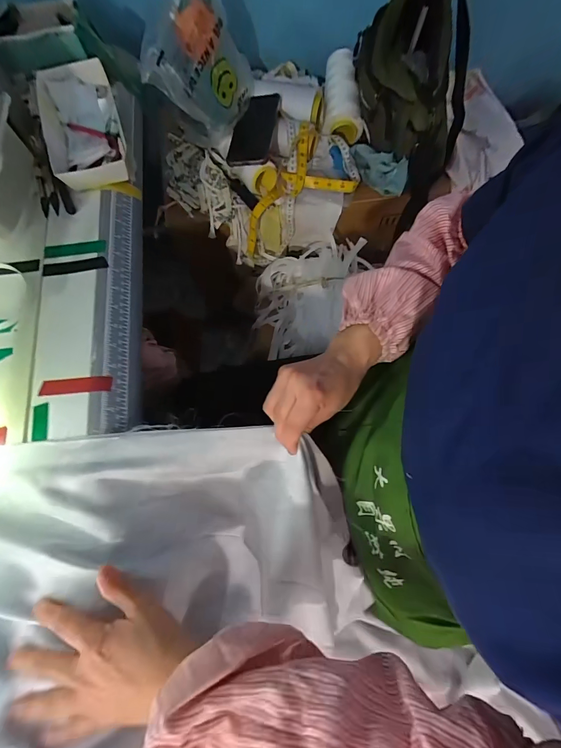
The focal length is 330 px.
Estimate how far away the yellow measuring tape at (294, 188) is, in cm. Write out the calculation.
Endpoints: (250, 258), (348, 179)
Physical size ~ 24.0 cm
Apparent size = sqrt((348 - 250)**2 + (258 - 179)**2) = 126 px
Distance from the camera = focal length * physical size / apparent size = 330 * 24.0 / 126 = 62.9 cm
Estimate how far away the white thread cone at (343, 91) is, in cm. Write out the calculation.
Endpoints: (349, 49), (346, 141)
Physical size ~ 17.3 cm
Apparent size = sqrt((349 - 346)**2 + (141 - 49)**2) = 92 px
Distance from the camera = focal length * physical size / apparent size = 330 * 17.3 / 92 = 62.1 cm
